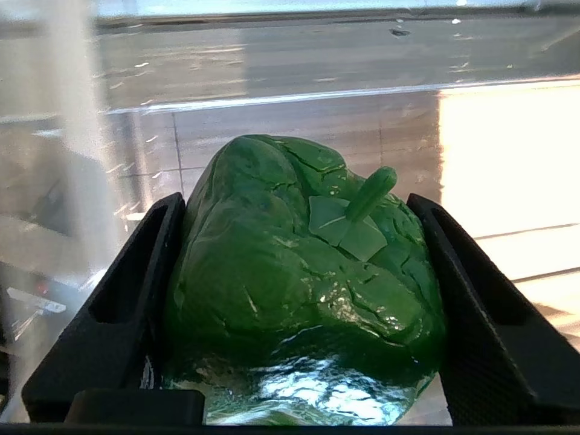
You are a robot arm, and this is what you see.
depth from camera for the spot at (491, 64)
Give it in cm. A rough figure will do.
Around 38 cm.
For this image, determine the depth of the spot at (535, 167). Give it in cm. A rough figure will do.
41 cm from the camera.
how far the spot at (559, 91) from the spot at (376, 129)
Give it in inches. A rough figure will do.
roughly 8 in
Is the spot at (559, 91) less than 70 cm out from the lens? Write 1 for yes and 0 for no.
1
